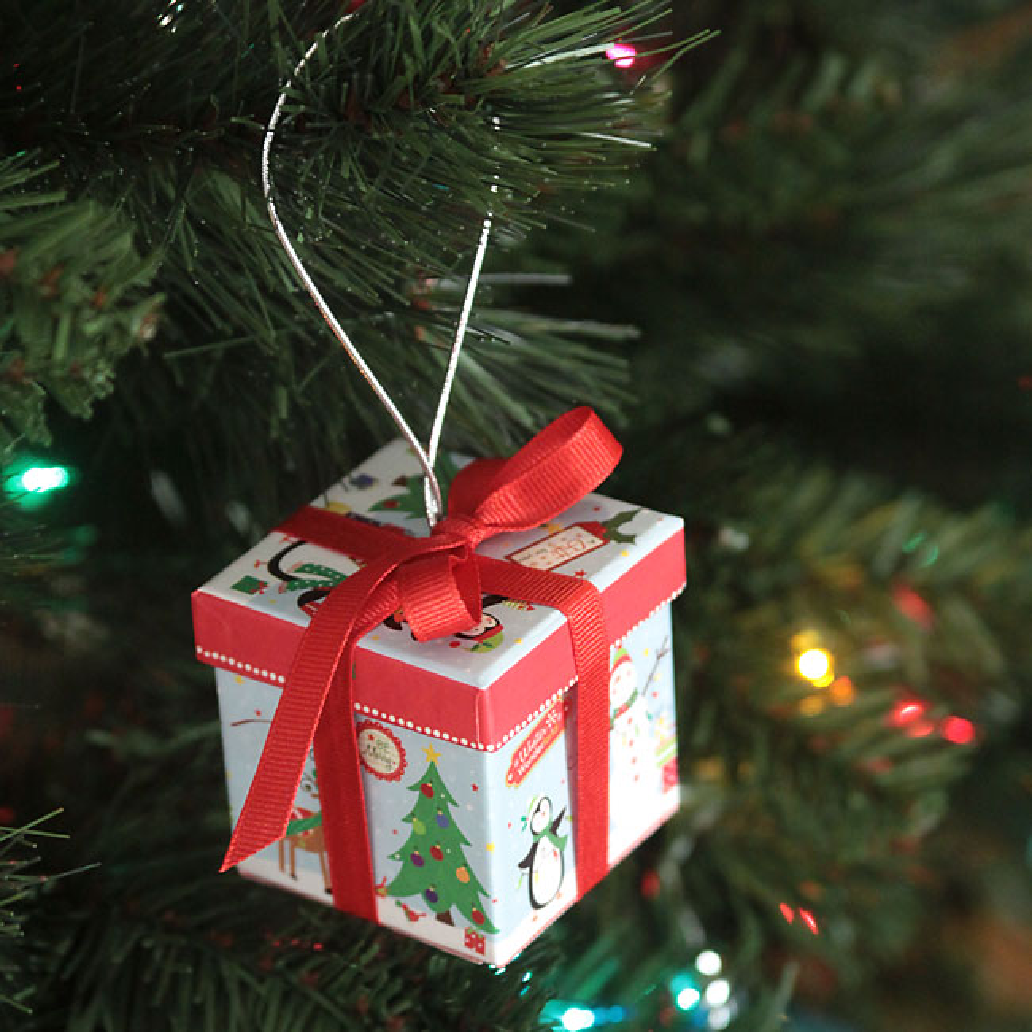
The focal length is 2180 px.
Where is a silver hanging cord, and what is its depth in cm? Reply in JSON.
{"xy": [338, 329], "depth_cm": 29.0}
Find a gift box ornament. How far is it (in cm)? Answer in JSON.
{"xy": [448, 675], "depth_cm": 28.6}
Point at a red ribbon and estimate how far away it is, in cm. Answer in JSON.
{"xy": [435, 613], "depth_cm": 28.9}
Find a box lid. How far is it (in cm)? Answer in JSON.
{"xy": [456, 662], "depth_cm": 28.7}
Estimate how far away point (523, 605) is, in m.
0.299
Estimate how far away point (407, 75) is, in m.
0.264
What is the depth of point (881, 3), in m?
0.393
